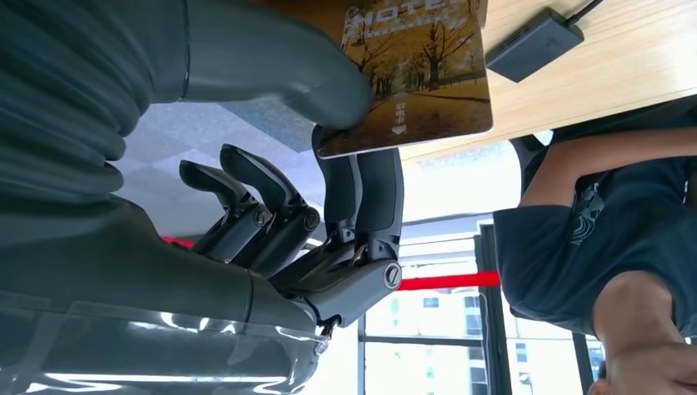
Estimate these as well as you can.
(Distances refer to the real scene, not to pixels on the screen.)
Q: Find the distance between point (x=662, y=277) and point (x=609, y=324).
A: About 0.114 m, straight-line.
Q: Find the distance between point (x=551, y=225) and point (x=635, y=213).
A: About 0.132 m, straight-line.
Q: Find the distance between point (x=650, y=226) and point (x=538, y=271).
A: About 0.188 m, straight-line.
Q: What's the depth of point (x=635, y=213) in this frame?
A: Maybe 0.601 m.
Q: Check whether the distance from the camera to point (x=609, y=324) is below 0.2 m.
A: No
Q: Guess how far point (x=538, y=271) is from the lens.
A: The depth is 0.632 m.
